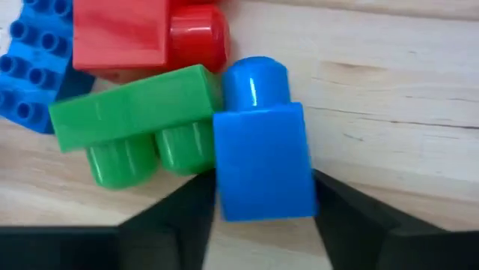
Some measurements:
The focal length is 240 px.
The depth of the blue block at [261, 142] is 3.1 in.
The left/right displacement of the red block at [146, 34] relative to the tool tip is 1.8 in left.
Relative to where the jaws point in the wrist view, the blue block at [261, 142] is 1.0 in up.
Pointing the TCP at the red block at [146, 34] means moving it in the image up.
